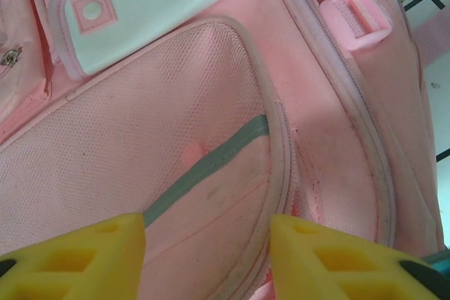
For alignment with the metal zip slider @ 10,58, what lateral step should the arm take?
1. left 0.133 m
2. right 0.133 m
1
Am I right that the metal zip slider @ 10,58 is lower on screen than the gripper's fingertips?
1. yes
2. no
2
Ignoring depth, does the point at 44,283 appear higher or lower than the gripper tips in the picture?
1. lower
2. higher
1
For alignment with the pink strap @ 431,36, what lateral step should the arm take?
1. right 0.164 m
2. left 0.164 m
1
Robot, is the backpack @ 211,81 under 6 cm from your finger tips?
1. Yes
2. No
2
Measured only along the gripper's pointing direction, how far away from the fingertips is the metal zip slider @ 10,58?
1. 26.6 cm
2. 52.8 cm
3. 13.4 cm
3
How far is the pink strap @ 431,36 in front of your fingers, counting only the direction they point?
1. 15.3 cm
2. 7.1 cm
1
